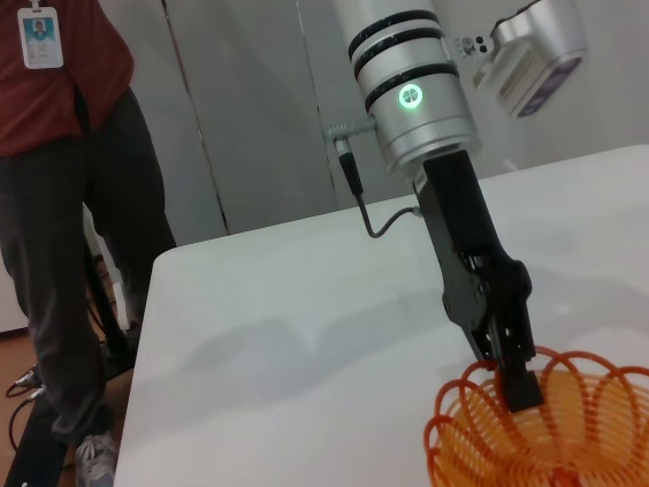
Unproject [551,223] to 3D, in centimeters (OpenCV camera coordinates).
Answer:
(22.7, -2.0, 69.7)

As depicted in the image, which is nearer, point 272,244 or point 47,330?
point 272,244

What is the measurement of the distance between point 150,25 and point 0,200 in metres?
0.74

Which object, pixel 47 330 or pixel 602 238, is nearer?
pixel 602 238

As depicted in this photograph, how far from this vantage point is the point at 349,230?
0.75 meters

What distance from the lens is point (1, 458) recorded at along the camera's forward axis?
1.72 meters

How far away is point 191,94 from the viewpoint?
6.125 feet

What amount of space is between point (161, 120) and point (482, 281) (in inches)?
65.10

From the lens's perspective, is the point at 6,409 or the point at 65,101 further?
the point at 6,409

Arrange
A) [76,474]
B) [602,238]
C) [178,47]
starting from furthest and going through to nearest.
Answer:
[178,47] > [76,474] > [602,238]

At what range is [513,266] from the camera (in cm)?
37.7

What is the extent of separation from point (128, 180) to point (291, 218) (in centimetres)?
70.6

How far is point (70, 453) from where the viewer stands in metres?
1.61

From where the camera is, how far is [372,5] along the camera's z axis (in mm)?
401

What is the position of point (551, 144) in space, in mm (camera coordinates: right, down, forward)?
(417, -182, 1278)

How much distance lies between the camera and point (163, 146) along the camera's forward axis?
1.94 meters

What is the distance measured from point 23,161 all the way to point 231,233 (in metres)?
0.90

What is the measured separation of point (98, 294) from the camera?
1.74 metres

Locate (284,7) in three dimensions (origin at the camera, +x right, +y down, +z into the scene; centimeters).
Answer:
(-10.0, -59.4, 175.3)

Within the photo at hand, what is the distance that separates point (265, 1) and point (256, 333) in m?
1.34

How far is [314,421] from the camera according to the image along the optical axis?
0.48m

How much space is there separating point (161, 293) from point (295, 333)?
0.17 m

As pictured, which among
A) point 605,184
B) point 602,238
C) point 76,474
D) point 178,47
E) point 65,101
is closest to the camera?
point 602,238
